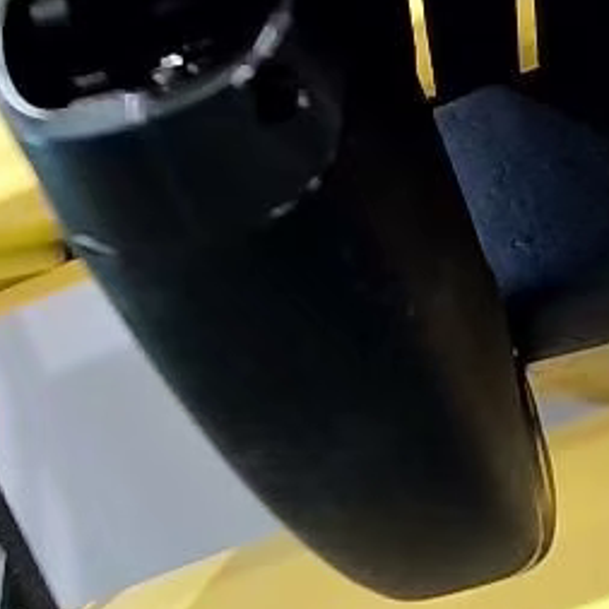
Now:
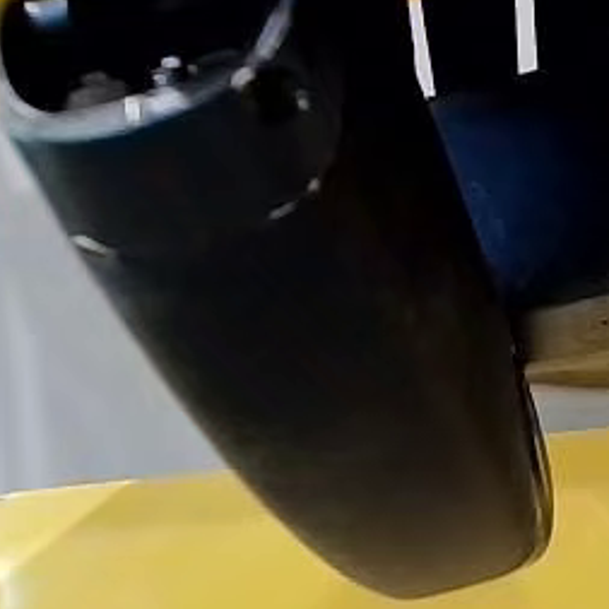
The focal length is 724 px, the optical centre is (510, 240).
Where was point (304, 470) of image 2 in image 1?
on the gripper
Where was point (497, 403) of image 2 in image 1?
on the gripper
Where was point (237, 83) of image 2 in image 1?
on the gripper
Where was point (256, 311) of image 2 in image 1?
on the gripper
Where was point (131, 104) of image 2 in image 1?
on the gripper
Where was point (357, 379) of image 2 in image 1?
on the gripper
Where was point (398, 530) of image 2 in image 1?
on the gripper
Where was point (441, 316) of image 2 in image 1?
on the gripper
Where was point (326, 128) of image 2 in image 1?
on the gripper
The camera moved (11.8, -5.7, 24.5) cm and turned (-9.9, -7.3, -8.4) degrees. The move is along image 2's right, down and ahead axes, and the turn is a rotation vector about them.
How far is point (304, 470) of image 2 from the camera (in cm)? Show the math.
In image 1: it moves with the camera, so can't triangulate
Estimated depth ≈ 6.6 cm
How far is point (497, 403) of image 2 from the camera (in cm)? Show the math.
In image 1: it moves with the camera, so can't triangulate
Estimated depth ≈ 7.3 cm
